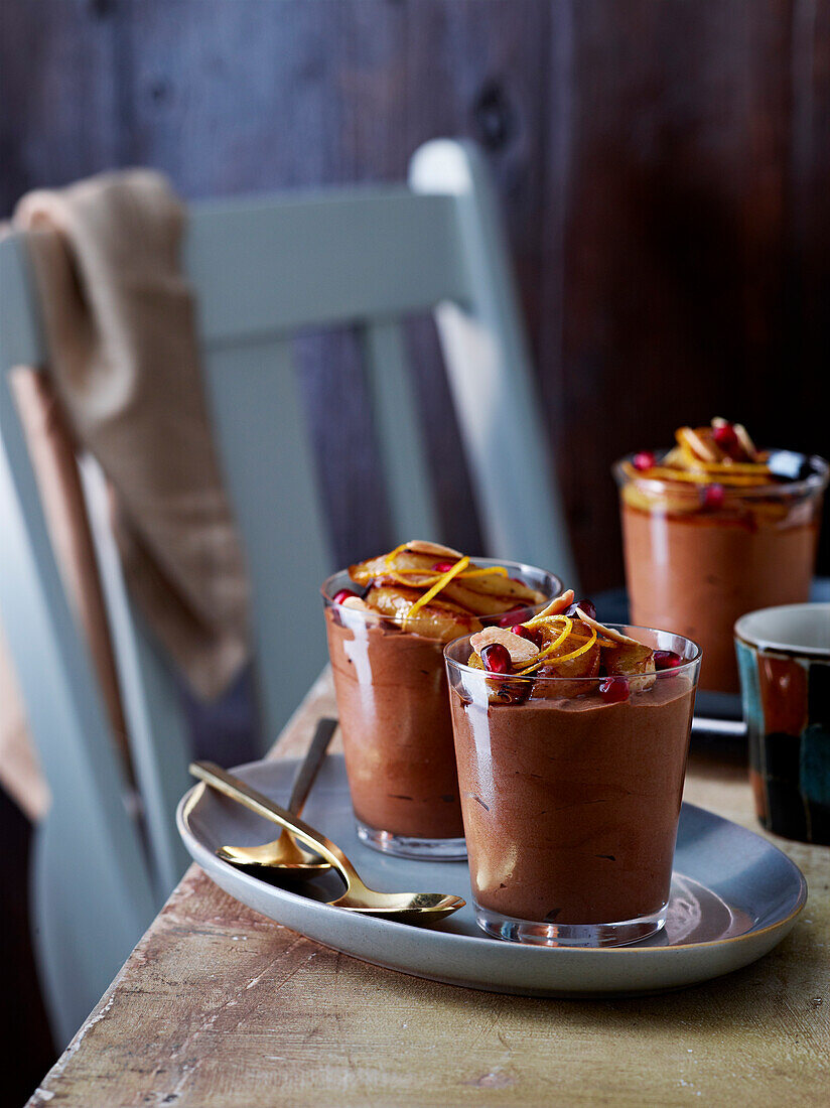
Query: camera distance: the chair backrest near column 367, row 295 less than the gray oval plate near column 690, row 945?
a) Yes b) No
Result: b)
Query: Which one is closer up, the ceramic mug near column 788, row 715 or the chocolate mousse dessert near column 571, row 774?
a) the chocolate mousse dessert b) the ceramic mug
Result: a)
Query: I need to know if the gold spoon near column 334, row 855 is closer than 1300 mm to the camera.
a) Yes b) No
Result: a)
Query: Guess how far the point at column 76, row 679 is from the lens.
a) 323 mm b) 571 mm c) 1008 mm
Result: c)
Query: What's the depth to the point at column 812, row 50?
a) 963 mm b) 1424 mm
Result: b)
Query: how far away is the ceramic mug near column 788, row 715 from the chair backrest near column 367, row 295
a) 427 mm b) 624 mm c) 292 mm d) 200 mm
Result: b)
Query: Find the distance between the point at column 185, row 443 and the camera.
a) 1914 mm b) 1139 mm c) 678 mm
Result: b)
